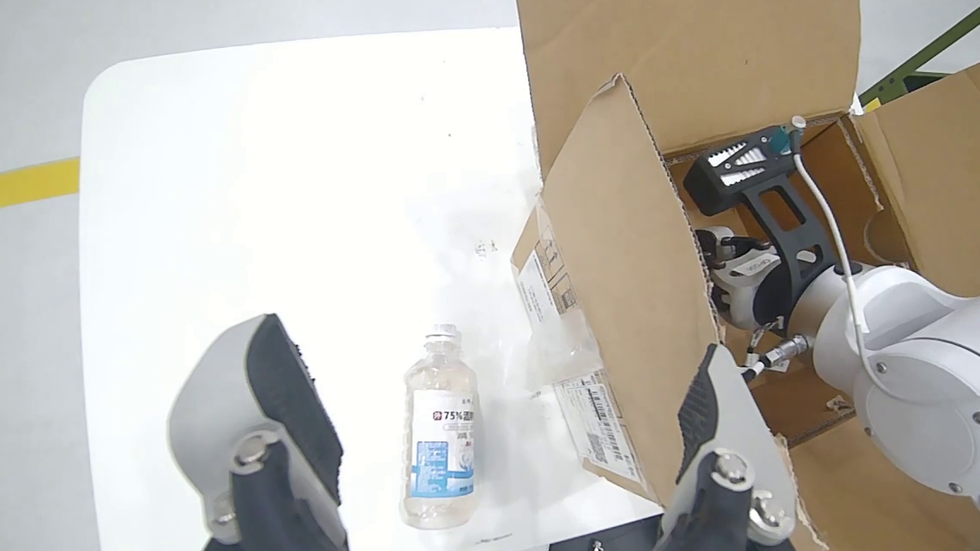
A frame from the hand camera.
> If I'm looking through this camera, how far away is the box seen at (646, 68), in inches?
10.2
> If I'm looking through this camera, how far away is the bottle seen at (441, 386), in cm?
37.1
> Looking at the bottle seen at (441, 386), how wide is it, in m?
0.061
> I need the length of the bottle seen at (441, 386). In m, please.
0.189
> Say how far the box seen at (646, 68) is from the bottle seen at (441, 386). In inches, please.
11.4
